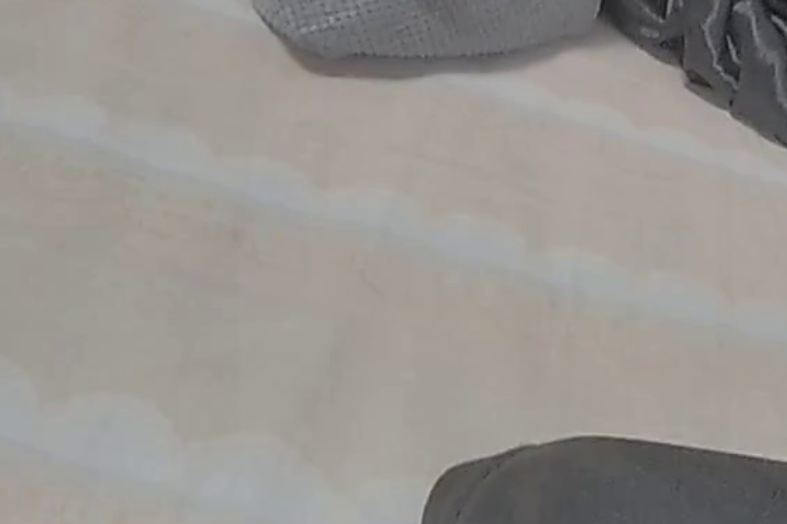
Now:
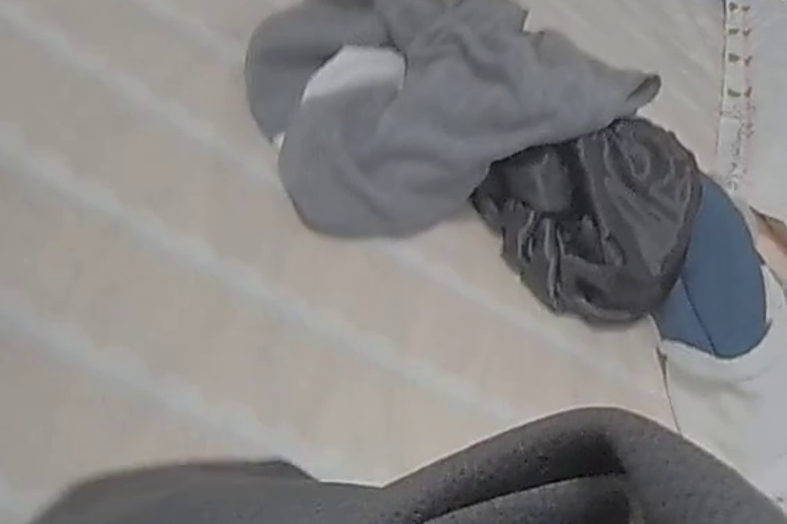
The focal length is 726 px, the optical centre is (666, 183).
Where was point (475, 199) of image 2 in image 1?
[613, 5]
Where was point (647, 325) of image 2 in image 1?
out of view
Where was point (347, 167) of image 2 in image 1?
out of view
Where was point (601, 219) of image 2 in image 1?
out of view
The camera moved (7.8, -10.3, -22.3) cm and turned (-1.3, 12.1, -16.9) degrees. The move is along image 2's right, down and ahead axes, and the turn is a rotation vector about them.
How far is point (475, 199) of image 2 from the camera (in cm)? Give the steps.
In image 1: (613, 5)
Lens distortion: small
Without the rotation = (613, 5) rotated by (1.3, -12.1, 16.9) degrees = (515, -49)
Parallax in y = -49 − 199 = -248 px
Pixels from centre = -49 − 183 = -232 px
Depth = (focal length × move down − pixels from centre × move ahead) / parallax = (726 × (-10.3) − (-232) × (-22.3)) / (-248) = (-7477.8 − 5173.6) / (-248) = -12651.4 / (-248) = 51.0 cm
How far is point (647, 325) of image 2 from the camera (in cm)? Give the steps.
In image 1: out of view, so can't triangulate
Depth ≈ 58.2 cm
